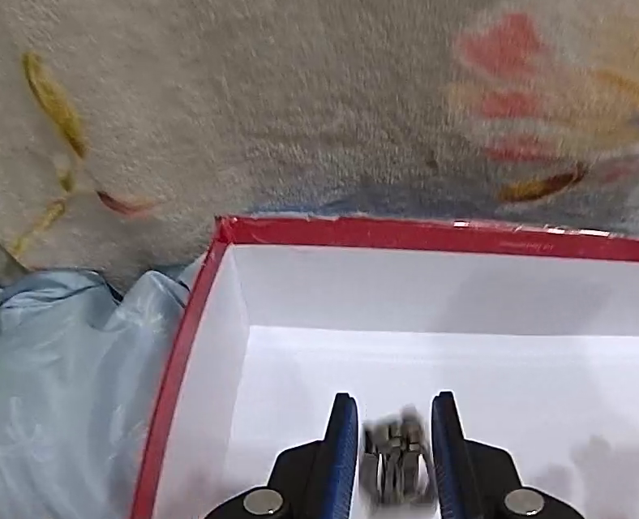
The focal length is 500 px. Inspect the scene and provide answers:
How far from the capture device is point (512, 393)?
0.900 feet

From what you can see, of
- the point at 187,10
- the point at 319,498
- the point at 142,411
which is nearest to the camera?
the point at 319,498

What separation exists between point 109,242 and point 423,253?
21.4cm

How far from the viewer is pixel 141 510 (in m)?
0.157

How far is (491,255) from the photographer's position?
25.8 cm

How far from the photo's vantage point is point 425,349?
0.301m

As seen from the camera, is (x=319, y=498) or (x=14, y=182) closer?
(x=319, y=498)

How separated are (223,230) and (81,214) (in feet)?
0.410

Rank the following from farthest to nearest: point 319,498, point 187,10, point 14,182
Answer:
point 14,182 → point 187,10 → point 319,498

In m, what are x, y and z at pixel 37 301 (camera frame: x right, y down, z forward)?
(-0.220, 0.030, 0.342)

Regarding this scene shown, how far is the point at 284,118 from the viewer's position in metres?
0.265

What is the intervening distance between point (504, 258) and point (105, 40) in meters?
0.240

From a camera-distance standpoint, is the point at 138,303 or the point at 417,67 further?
the point at 138,303

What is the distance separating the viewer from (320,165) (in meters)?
0.293

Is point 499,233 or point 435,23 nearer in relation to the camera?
point 435,23

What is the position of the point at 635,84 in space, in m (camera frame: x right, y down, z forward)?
(0.165, -0.097, 0.217)

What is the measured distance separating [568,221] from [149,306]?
282mm

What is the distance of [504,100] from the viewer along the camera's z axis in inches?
9.52

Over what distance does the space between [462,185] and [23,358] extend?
31.5 centimetres

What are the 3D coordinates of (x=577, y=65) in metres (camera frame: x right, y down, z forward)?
(0.128, -0.101, 0.216)

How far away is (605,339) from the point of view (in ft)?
0.970

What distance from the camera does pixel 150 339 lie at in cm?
29.3

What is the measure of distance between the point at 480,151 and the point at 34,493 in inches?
12.73
